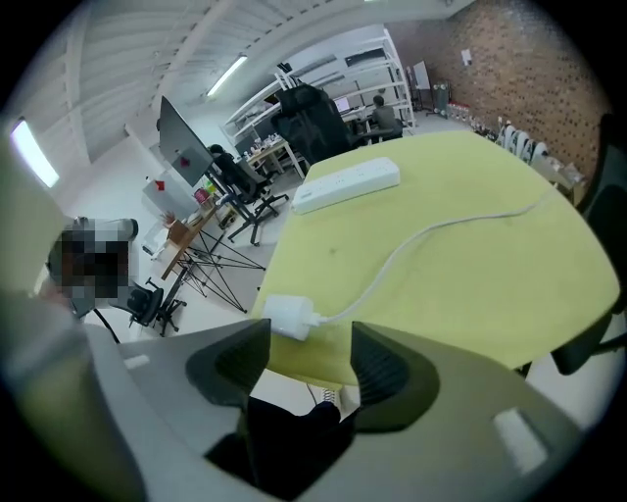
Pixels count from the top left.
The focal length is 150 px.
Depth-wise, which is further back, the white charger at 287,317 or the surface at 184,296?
the surface at 184,296
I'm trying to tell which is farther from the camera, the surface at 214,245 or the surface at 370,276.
the surface at 214,245
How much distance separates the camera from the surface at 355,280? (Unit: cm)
roughly 17.0 centimetres
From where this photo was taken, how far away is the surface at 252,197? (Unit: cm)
roughly 179.7 centimetres
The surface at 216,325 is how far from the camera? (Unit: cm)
roughly 122.5 centimetres
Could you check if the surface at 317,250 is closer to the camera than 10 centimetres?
no
